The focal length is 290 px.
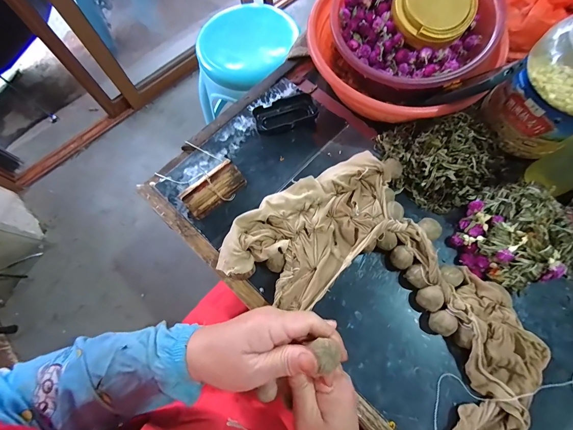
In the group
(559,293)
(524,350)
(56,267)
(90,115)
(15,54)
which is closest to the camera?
(524,350)

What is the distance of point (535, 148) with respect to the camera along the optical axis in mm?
440

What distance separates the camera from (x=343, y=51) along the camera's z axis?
437 mm

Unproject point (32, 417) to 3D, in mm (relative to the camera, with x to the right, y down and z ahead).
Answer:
(-217, 173, 245)

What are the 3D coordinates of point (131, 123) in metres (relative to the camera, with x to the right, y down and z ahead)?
(-0.702, -0.414, 1.294)

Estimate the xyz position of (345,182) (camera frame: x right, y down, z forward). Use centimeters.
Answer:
(8.8, -4.8, 42.5)

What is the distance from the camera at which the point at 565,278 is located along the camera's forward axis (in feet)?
1.33

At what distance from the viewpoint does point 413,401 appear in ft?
1.17

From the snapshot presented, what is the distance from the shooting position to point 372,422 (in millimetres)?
347

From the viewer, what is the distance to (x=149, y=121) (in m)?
1.29

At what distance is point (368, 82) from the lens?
48.6 centimetres

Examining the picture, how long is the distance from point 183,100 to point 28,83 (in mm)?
1020

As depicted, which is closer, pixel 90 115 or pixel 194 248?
pixel 194 248

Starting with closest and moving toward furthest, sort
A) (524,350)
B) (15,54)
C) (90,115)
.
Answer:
(524,350) → (90,115) → (15,54)

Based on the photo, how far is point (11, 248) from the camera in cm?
101.1

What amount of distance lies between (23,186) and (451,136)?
1.53m

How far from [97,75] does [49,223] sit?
0.89 m

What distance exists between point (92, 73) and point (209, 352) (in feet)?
6.04

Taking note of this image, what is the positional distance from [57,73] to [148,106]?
0.77 metres

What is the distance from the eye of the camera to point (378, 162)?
426mm

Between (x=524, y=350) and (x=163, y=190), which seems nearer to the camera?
(x=524, y=350)

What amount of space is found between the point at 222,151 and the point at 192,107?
939 millimetres

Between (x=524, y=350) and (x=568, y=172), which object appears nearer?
(x=524, y=350)
